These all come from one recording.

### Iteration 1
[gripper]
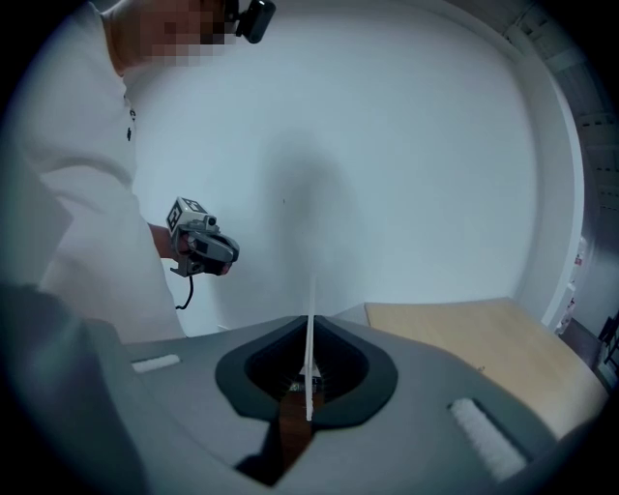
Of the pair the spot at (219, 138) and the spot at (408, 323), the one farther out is the spot at (219, 138).

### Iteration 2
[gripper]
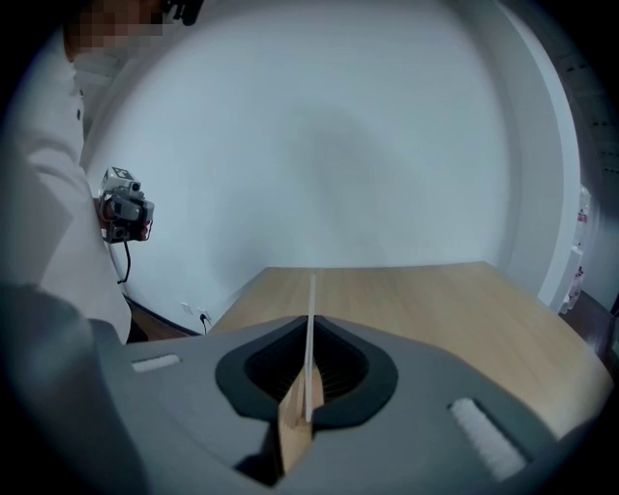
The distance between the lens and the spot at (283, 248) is 56 cm.
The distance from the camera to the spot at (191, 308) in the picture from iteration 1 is 79 cm.
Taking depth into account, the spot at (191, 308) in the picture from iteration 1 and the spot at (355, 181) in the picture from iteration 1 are 122 cm apart.
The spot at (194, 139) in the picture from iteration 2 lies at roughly 47 cm from the camera.
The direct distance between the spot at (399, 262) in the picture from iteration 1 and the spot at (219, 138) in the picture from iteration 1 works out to 95 cm.
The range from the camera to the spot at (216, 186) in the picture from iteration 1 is 57 cm.
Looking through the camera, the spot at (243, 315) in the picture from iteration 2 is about 35 cm away.
